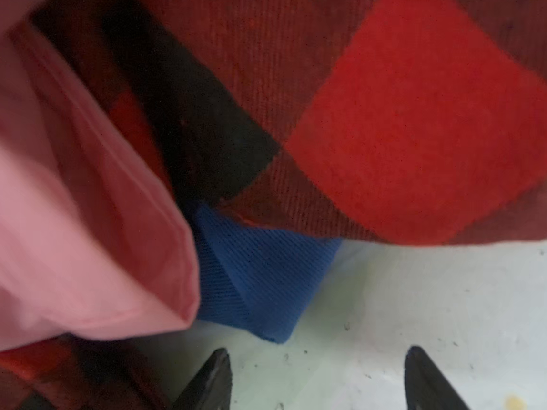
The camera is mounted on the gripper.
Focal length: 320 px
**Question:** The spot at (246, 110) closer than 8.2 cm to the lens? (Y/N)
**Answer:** Y

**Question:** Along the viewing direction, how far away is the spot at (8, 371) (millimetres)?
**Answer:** 87

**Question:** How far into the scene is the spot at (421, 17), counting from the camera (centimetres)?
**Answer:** 4.8

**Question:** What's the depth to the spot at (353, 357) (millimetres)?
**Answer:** 122

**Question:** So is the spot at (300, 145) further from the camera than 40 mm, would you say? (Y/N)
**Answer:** Y

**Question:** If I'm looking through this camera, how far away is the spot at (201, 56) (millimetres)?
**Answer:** 62

